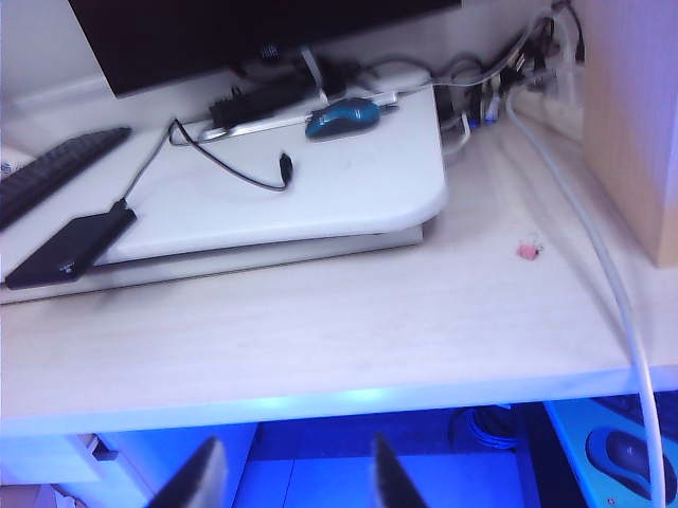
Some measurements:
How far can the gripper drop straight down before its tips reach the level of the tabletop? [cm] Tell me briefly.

The drop is 17.7 cm.

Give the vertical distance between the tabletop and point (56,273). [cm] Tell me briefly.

It's 6.7 cm up.

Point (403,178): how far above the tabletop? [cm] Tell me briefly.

Its height is 5.9 cm.

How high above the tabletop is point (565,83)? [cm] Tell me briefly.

Its height is 5.7 cm.

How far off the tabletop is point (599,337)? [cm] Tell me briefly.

It's 0.0 cm up.

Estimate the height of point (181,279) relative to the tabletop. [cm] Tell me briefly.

Its height is 0.0 cm.

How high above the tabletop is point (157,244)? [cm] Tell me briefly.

It's 5.4 cm up.

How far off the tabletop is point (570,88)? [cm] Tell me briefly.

It's 5.5 cm up.

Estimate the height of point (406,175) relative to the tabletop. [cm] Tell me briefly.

It's 5.9 cm up.

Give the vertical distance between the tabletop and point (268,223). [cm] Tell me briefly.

It's 5.9 cm up.

